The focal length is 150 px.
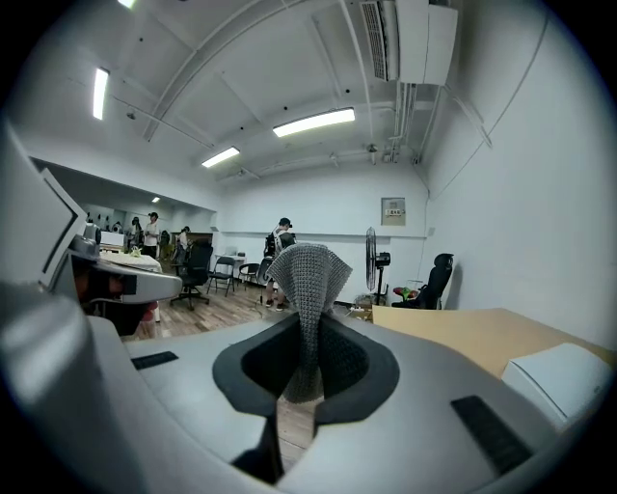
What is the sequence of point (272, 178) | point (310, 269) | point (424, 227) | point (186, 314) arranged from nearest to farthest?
point (310, 269) < point (186, 314) < point (424, 227) < point (272, 178)

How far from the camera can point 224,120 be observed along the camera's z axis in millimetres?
2140

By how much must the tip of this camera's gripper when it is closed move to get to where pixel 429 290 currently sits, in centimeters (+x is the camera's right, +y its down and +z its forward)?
(136.3, 51.5, 122.0)

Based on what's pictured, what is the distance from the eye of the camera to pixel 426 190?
7.358 feet

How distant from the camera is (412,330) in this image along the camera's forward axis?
0.51 meters

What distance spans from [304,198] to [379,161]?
182.2 cm

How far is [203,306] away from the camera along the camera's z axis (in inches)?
79.96

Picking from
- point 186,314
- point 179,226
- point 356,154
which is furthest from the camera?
point 179,226

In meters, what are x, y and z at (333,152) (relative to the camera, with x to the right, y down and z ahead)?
(0.466, -1.698, 2.575)

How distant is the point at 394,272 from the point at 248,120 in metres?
3.97

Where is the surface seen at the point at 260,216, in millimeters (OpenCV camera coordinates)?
(-1295, -641, 3793)

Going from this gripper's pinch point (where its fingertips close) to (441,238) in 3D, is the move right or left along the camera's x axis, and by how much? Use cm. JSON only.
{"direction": "right", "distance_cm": 201.0}

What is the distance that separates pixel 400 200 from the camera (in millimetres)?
2462

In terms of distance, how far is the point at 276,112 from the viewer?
2.04 metres

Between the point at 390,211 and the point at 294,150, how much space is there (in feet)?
7.92

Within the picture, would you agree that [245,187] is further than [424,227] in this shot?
Yes

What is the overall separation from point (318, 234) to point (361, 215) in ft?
3.25

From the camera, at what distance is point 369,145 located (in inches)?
81.67

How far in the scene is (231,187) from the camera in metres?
4.44

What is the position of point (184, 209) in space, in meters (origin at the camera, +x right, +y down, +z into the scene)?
(-5.049, -1.243, 4.829)

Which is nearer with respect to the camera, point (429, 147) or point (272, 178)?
point (429, 147)

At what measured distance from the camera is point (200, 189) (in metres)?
3.73

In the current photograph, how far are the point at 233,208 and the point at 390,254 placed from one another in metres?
4.48

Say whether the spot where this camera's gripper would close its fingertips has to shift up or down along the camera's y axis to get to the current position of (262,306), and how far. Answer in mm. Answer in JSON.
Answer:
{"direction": "down", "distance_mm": 1147}

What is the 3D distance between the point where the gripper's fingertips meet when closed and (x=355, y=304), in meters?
2.84

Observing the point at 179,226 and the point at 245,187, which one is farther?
the point at 179,226

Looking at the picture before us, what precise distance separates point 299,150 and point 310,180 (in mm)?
722
